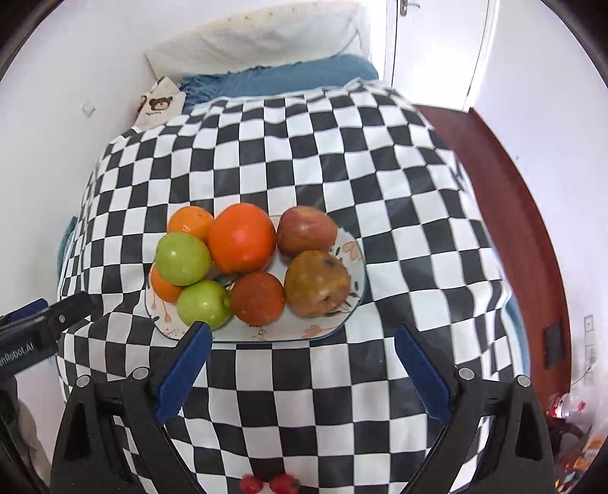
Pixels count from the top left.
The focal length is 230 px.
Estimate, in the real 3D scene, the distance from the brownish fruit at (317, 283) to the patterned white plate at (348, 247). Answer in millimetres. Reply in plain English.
As the crow flies, the brownish fruit at (317, 283) to the patterned white plate at (348, 247) is 85 mm.

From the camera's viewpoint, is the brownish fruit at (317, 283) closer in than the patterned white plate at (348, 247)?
Yes.

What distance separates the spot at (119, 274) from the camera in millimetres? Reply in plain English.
From the lens, the spot at (119, 274) is about 271 mm away.

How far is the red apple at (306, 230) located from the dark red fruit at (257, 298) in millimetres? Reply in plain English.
The real-world distance between the red apple at (306, 230) and the dark red fruit at (257, 298) is approximately 85 mm.

